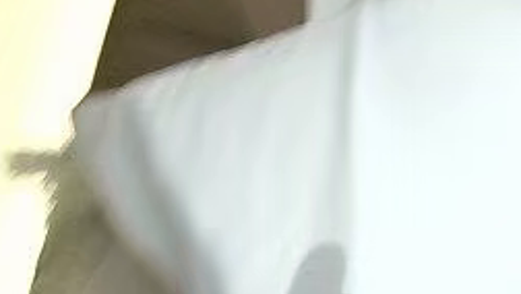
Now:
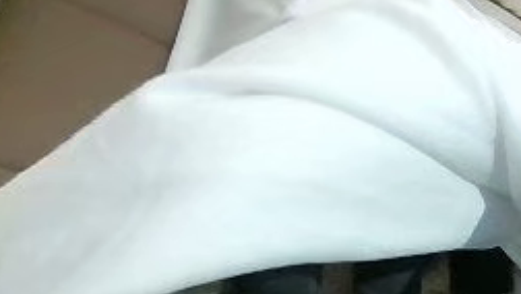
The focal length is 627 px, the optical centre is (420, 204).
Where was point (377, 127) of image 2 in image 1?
out of view
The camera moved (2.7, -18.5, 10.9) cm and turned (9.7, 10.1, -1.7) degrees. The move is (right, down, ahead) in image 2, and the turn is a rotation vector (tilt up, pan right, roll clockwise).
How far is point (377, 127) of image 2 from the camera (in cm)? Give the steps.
Match in image 1: out of view, so can't triangulate
Estimated depth: about 9.8 cm
